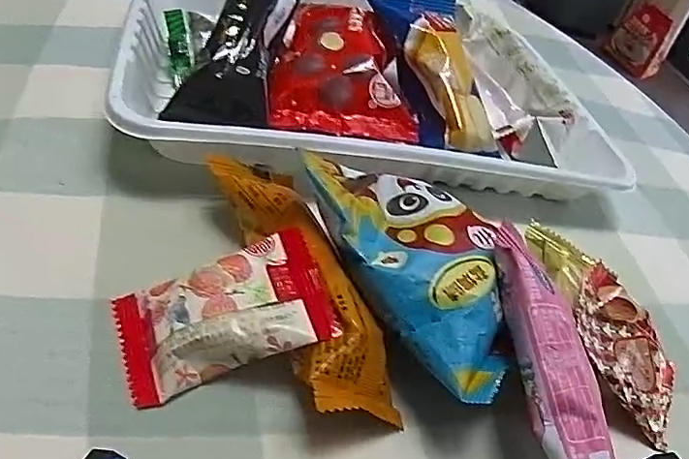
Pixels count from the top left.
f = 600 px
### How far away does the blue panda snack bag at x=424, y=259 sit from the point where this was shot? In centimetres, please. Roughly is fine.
19 centimetres

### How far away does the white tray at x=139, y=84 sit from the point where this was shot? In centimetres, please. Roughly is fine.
25 centimetres

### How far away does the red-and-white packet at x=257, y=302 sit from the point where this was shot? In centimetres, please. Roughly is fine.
18 centimetres

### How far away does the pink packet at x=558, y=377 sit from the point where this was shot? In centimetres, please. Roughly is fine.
17 centimetres

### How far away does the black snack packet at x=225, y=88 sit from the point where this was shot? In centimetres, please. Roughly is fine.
25 centimetres

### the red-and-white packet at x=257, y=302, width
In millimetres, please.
34 millimetres

